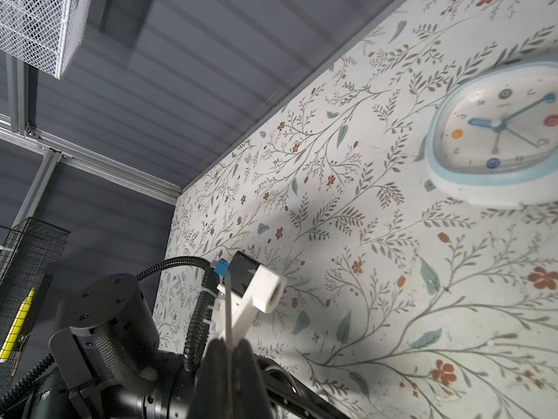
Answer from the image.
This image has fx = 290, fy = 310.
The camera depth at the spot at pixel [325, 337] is 33.2 cm.
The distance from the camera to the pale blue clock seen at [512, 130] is 23.3 cm.
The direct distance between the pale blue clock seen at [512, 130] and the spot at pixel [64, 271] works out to 86.9 cm.
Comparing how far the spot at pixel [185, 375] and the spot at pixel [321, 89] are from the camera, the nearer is the spot at pixel [185, 375].
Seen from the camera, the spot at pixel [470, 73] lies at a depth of 29.7 cm.
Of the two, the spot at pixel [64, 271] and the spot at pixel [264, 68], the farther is the spot at pixel [64, 271].
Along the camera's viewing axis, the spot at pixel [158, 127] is 67.2 cm out.
